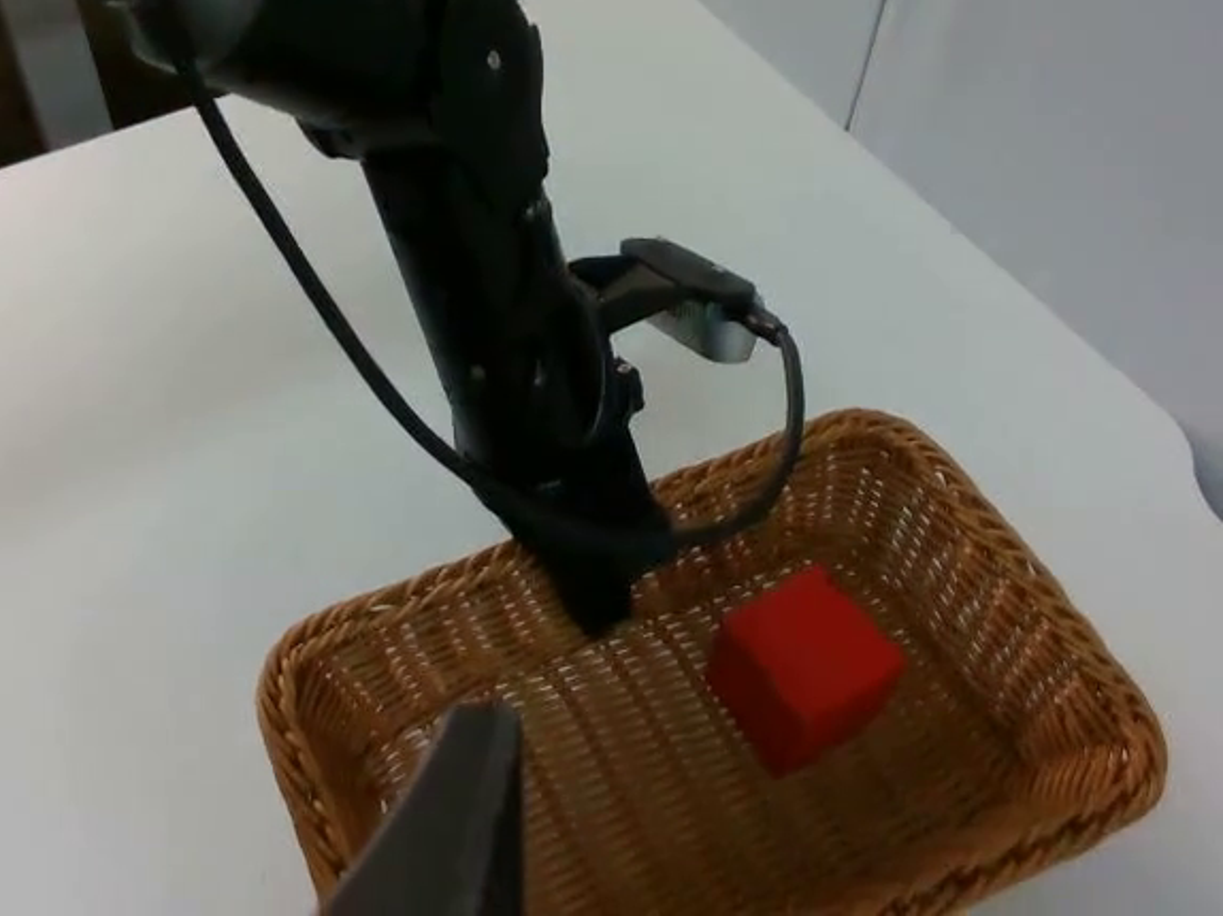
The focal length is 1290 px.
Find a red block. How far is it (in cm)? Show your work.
Location: (804, 669)
Edges: (732, 715), (871, 620)
Apparent span = √((871 − 732)² + (715 − 620)²) = 168 px
Actual span ≈ 6.8 cm
Distance = focal length × actual span ÷ apparent span = 1290 × 6.8 ÷ 168 = 52.2 cm
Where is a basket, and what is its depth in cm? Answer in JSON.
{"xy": [1017, 746], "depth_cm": 52.1}
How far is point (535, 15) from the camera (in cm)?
82.2
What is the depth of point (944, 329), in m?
0.68
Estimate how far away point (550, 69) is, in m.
0.79
